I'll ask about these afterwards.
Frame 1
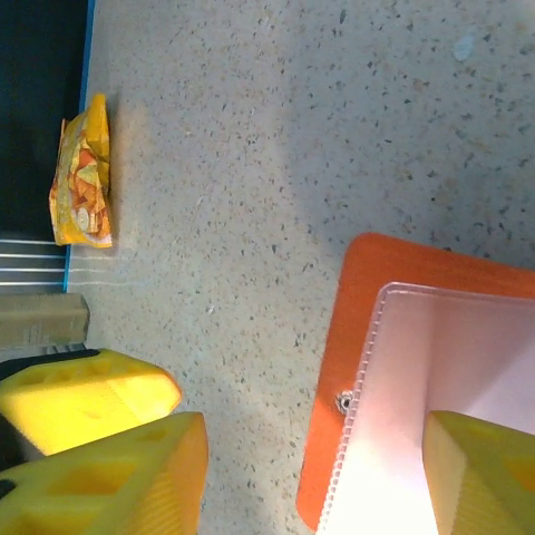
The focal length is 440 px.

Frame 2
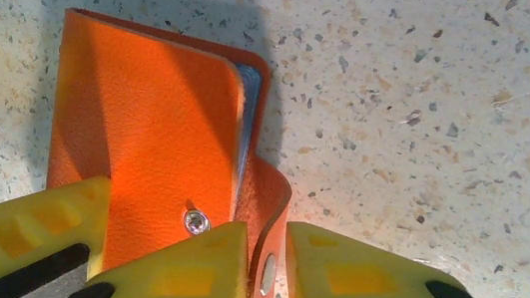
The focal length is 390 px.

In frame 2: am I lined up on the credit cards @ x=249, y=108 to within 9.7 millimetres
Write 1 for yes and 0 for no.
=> 0
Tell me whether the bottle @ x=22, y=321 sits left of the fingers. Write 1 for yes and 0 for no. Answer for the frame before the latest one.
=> 1
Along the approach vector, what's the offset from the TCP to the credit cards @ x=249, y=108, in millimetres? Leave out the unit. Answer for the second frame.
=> 26
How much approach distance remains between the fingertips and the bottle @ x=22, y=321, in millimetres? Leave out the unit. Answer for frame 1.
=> 277
